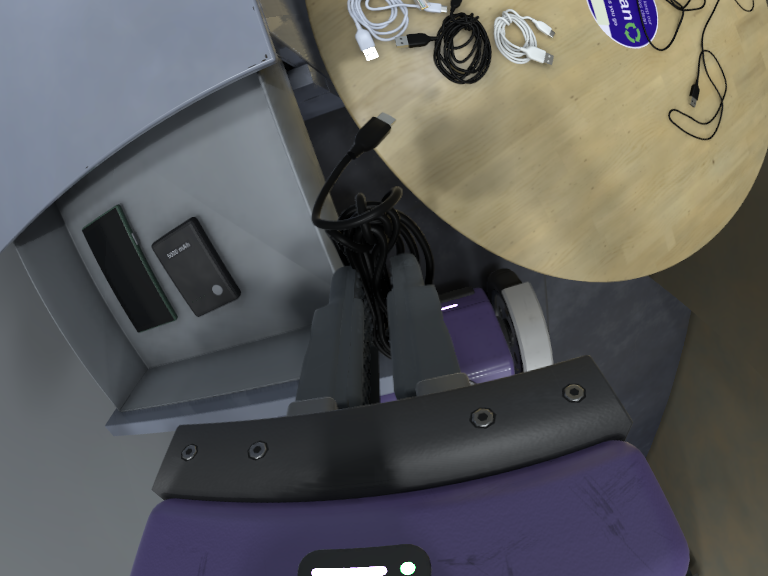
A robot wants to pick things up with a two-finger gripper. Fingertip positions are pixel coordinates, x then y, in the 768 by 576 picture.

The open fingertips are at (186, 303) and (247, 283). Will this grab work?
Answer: Yes

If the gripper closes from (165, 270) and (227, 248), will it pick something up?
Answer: Yes

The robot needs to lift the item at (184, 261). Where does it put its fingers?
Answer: [[172, 286], [232, 253]]

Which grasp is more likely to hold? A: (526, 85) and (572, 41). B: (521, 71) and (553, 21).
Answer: B

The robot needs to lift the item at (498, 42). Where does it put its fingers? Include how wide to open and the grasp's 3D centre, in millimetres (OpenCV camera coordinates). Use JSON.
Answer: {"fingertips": [[513, 71], [529, 5]], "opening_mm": 87, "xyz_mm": [150, -272, 298]}

